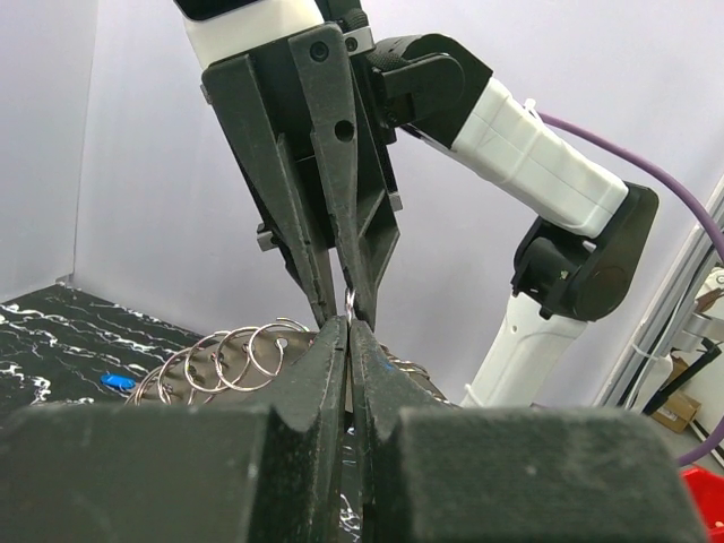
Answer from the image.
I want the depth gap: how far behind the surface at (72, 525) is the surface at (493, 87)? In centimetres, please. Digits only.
26.8
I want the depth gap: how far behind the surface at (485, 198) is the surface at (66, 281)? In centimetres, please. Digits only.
18.5
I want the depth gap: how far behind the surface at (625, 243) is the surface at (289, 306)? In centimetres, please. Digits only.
45.0
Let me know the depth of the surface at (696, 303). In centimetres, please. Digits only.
66.0
